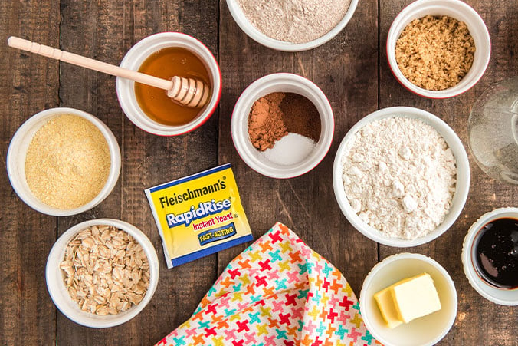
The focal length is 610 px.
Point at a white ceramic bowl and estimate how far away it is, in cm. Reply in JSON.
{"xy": [459, 185], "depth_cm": 50.3}
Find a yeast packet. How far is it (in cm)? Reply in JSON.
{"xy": [198, 215], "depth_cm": 53.7}
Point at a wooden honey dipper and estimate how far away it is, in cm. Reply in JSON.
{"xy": [171, 87], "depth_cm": 49.7}
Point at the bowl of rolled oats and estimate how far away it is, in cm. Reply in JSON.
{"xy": [102, 272], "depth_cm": 52.4}
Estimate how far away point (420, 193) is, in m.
0.49
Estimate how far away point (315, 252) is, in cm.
53.7
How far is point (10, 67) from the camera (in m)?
0.55
